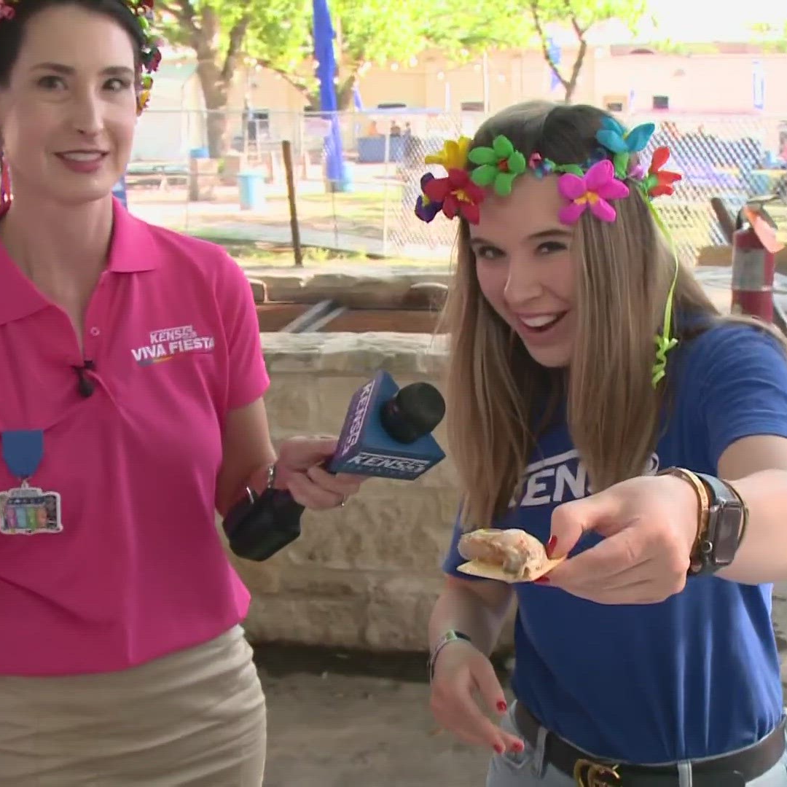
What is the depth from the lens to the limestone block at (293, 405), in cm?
366.2
